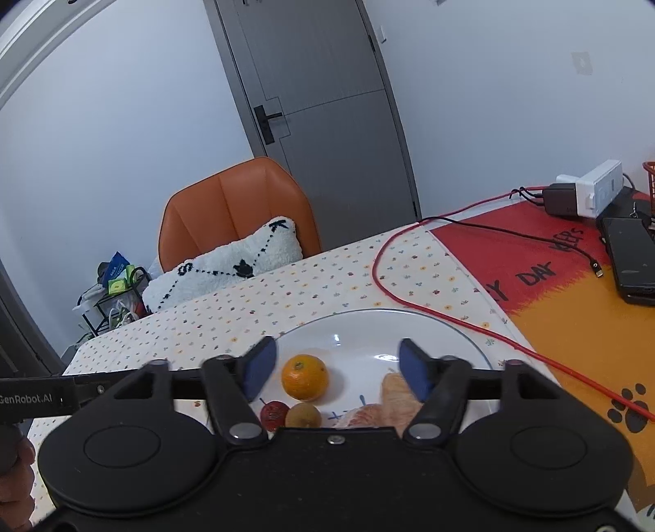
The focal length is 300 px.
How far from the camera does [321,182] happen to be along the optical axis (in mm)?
1759

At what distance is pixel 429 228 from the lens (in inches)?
18.01

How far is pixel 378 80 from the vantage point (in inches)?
60.17

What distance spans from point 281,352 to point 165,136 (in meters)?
1.79

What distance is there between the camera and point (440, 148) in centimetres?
130.0

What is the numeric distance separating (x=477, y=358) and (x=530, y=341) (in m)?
0.08

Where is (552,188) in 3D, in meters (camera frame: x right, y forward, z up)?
(0.322, 0.359, 0.123)

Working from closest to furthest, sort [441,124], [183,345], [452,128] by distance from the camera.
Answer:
[183,345] < [452,128] < [441,124]

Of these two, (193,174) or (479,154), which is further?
(193,174)

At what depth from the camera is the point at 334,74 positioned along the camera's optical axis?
1.48 metres

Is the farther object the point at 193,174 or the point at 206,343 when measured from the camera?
the point at 193,174

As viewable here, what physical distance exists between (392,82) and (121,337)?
174.9 cm

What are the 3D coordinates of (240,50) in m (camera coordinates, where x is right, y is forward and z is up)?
(-0.537, 1.334, 1.237)

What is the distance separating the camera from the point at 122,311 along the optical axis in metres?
1.61

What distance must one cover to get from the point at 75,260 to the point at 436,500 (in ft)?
8.38

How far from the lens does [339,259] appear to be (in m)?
0.46

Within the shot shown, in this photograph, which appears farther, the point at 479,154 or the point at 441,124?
the point at 441,124

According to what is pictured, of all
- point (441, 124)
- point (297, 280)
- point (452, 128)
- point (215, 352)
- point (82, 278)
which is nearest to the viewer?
point (215, 352)

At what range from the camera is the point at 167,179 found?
1597 mm

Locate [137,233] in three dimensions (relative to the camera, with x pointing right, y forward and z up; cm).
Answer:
(-130.7, 169.8, 24.3)

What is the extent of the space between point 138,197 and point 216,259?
1.32 metres

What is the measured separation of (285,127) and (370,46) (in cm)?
71.5

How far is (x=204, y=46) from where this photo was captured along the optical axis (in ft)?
4.22
